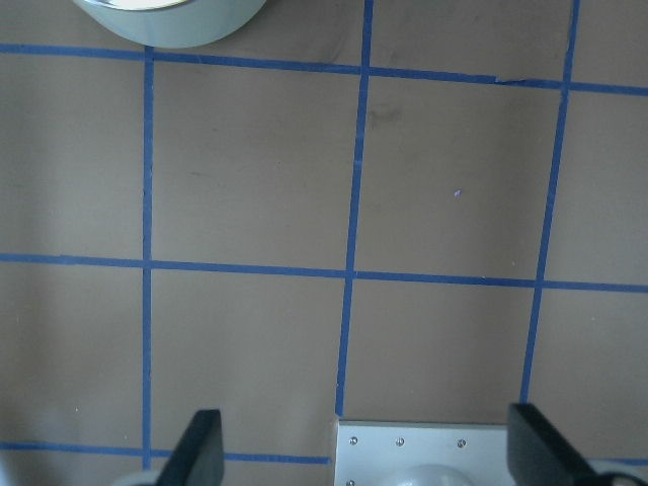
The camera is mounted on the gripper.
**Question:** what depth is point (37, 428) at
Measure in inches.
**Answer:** The depth is 23.2 inches.

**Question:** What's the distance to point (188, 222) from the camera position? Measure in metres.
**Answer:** The depth is 0.554 metres.

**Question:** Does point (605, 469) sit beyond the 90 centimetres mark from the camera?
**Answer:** No.

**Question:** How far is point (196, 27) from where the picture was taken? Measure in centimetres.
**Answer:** 44.9 centimetres, roughly.

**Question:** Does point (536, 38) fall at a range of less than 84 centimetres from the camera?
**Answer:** Yes.

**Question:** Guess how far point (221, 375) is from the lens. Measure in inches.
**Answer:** I'd say 23.1 inches.

